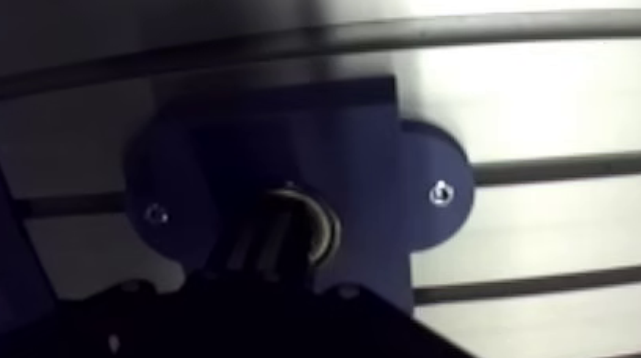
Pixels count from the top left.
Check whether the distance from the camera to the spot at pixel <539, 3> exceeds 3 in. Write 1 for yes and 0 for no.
1
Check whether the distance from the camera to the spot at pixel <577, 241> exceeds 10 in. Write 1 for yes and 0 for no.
0
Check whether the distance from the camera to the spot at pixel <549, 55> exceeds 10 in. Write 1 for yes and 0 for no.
0
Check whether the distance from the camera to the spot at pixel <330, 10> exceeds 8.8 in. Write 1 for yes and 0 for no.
0
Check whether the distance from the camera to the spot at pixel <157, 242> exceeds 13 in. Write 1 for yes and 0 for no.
0
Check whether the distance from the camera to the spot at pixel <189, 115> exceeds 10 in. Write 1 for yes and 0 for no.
0
